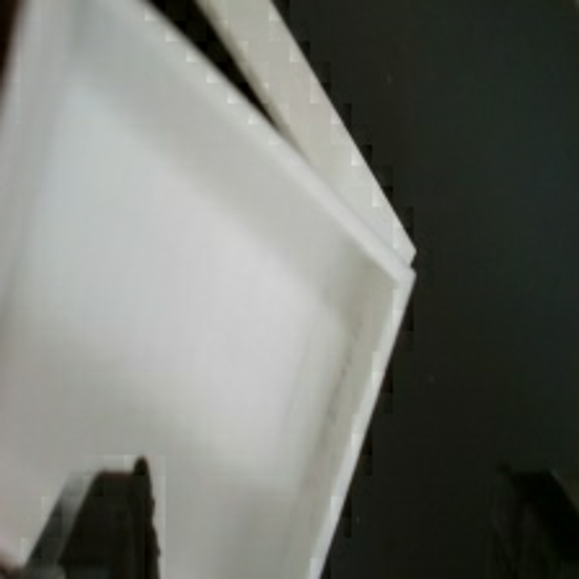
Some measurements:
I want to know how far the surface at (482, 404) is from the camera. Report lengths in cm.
Roughly 28.5 centimeters.
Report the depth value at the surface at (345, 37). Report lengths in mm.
Roughly 241 millimeters.
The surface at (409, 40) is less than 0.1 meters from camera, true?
No.
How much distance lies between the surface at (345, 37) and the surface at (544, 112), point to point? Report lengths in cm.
Roughly 14.1 centimeters.
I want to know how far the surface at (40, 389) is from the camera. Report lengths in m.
Roughly 0.135 meters.
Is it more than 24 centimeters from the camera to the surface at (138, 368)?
No.
